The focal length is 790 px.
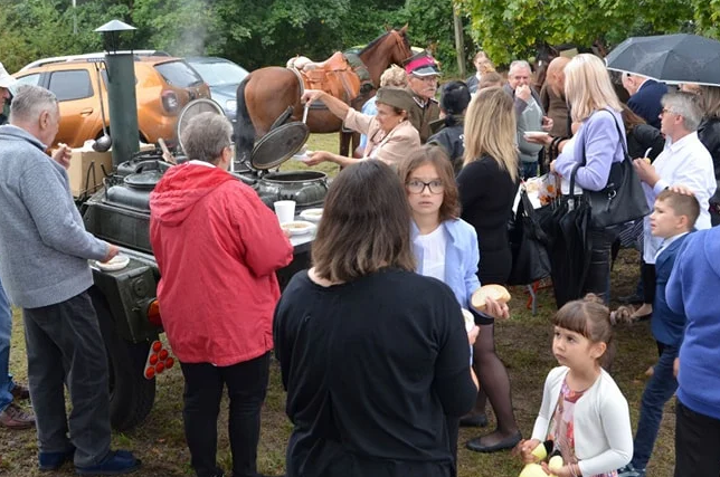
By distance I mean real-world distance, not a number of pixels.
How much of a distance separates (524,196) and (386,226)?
2621 mm

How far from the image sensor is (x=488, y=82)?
20.0 feet

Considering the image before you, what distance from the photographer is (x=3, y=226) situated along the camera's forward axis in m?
3.68

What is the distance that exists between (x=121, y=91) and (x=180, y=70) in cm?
691

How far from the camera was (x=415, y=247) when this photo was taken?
11.3 ft

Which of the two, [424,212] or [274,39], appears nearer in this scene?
[424,212]

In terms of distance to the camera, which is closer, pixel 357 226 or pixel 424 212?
pixel 357 226

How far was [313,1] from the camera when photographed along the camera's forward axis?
78.7 ft

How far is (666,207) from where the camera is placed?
13.3 feet

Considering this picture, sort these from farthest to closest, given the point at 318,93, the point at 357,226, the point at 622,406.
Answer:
the point at 318,93 > the point at 622,406 > the point at 357,226

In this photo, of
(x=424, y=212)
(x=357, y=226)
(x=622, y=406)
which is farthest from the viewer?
(x=424, y=212)

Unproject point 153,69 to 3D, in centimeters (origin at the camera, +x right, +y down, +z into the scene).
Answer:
(-304, -249, 1159)

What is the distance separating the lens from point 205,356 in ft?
11.6

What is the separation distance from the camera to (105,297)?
13.6 ft

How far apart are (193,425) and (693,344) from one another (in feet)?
7.23

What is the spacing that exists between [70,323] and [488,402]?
8.28ft

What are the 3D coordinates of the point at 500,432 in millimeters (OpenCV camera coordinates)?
(751, 1036, 4272)

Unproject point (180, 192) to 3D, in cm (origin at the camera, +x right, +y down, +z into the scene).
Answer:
(-77, -20, 340)

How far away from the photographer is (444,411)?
7.62 ft

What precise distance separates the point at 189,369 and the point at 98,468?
2.89ft

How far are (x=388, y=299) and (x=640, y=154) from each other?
4.47m

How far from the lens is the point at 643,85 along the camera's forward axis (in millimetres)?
6549
